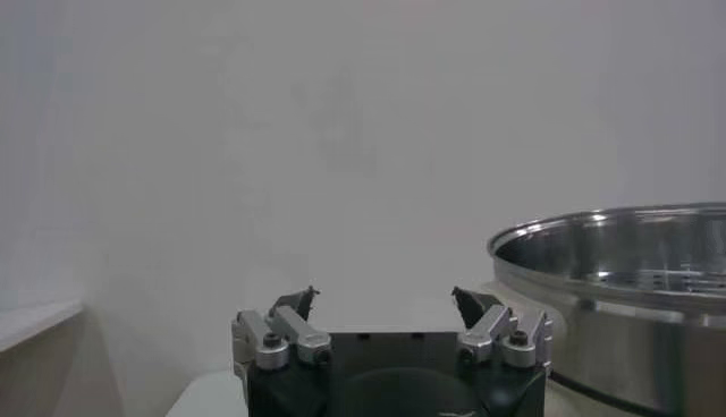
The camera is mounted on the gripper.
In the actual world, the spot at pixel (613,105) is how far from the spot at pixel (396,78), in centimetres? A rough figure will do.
38 cm
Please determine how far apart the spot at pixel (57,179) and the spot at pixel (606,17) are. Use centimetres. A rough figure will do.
95 cm
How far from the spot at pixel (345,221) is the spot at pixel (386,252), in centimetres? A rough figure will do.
9 cm
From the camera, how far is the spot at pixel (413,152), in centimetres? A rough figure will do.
64 cm
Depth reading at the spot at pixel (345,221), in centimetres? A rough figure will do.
64 cm
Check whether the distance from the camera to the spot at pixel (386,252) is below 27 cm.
No
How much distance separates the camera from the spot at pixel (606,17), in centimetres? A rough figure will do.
62 cm
